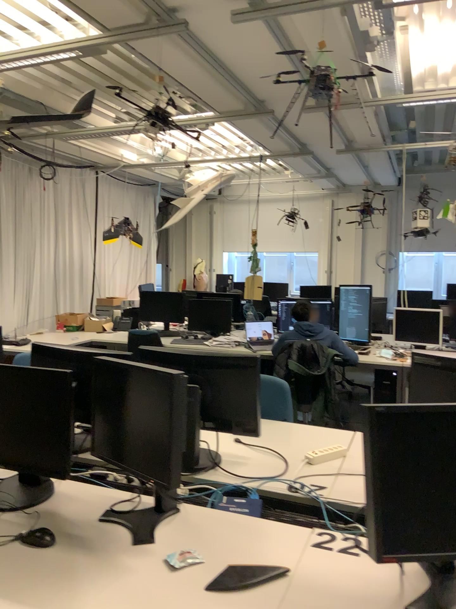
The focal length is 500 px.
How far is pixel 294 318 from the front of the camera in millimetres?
4445

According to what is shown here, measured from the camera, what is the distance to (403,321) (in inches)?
193

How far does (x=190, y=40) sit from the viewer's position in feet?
9.77

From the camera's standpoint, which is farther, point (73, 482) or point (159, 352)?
point (159, 352)

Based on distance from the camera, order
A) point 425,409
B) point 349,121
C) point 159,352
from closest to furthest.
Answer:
point 425,409
point 159,352
point 349,121

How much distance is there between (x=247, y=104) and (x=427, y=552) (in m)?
3.61

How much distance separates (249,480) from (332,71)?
189cm

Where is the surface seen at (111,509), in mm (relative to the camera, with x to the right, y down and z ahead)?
(-391, 714, 1710)

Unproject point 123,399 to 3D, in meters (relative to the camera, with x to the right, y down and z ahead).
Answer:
(-0.34, 0.33, 1.64)

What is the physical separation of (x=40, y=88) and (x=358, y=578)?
4.23 metres

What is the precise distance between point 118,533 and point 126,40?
2525mm

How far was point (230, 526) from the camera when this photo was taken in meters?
1.61

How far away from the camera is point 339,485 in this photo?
192 cm

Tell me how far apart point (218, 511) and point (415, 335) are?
11.9ft

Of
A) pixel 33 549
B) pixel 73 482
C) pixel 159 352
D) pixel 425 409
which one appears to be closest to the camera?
pixel 425 409

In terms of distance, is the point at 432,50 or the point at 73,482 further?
the point at 432,50

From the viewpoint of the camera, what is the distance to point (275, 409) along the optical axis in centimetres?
274

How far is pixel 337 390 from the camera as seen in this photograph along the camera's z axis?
456 centimetres

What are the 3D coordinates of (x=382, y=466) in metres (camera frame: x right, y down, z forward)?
(0.37, 0.41, 1.22)

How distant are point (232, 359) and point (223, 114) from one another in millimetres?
2858

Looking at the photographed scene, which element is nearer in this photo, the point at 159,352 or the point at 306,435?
the point at 159,352

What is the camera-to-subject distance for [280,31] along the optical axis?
9.27ft

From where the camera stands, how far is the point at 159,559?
143cm
